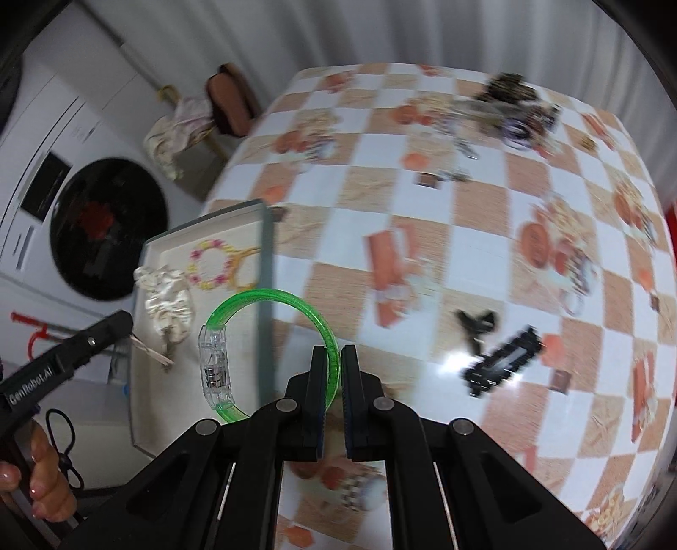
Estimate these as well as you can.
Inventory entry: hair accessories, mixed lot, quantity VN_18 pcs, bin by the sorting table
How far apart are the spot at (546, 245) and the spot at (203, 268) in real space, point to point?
about 0.393 m
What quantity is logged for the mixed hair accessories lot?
The logged quantity is VN_18 pcs.
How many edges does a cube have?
12 edges
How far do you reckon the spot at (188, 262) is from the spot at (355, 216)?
about 0.226 m
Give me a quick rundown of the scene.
A gripper is over a table with a checkered, food-print cloth, holding a green ring-shaped band with a clear section. A shallow tray to the left holds a cream scrunched fabric item and some colorful loops, and dark accessories lie elsewhere on the table. A front-loading washing machine and a pale curtain are in the background.
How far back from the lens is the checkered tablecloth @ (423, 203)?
about 0.251 m
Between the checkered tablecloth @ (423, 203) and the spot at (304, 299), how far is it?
about 0.159 m
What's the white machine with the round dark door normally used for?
It's normally used for washing clothes.
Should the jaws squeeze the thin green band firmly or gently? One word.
Gently
